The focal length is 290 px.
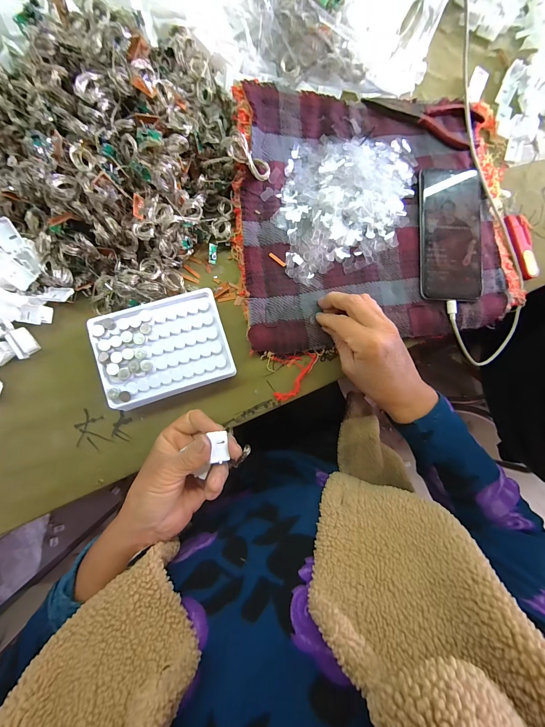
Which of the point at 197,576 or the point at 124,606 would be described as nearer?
the point at 124,606

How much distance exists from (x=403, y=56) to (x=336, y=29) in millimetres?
98

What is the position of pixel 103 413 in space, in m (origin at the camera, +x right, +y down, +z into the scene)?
(-0.186, 0.055, 0.321)

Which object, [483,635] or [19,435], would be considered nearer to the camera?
[483,635]

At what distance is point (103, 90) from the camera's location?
0.861 feet

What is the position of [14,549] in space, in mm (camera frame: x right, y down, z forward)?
(-744, 537, 842)

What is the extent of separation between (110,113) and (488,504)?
534 mm

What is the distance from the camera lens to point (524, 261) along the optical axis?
1.207 ft

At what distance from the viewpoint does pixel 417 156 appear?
14.17 inches

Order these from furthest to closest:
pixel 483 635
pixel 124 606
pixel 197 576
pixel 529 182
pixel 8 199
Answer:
pixel 529 182
pixel 8 199
pixel 197 576
pixel 124 606
pixel 483 635

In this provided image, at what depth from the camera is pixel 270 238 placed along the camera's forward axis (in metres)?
0.334

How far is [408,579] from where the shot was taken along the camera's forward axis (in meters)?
0.218

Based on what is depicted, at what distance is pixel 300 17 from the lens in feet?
1.085

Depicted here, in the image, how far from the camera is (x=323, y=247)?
13.32 inches

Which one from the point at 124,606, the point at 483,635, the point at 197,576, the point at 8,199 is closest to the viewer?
the point at 483,635

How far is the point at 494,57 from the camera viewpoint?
406 mm

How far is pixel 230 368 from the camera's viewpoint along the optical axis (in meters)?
0.307

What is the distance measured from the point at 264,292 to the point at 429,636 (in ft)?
1.027

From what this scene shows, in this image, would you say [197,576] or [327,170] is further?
[327,170]

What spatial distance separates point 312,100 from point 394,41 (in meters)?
0.156

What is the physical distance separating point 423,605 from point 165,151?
0.429 m

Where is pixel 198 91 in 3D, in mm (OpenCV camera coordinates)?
(-77, -282, 303)

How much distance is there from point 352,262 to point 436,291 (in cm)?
10.6
